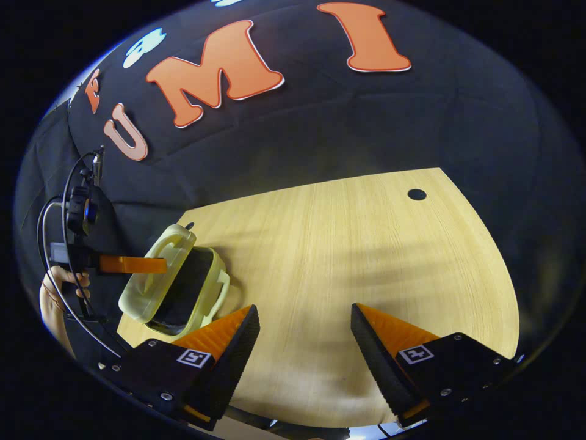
### Given point x=408, y=207 and point x=289, y=370, return the one farther from the camera.
point x=408, y=207

### Is it more than 70 cm from the camera to point x=263, y=137? Answer yes or no.
no

### Where along the depth axis is point x=458, y=181, counting from the camera, in centimetres? A rough figure will do.
50 cm

### What's the camera depth reading for point x=233, y=93, in centimetres? A rough figure will do.
38 cm

### Estimate how far from the lens point x=148, y=151 is. Answer in centimetres. A rough figure will do.
54 cm

